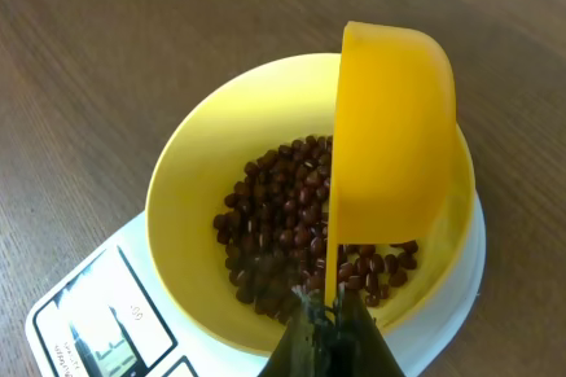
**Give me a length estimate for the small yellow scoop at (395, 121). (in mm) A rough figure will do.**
56 millimeters

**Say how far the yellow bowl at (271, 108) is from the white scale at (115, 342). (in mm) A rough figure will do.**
133 millimeters

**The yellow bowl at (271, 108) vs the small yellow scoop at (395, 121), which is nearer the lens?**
the small yellow scoop

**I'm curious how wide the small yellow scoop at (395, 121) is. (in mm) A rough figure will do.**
28 millimeters

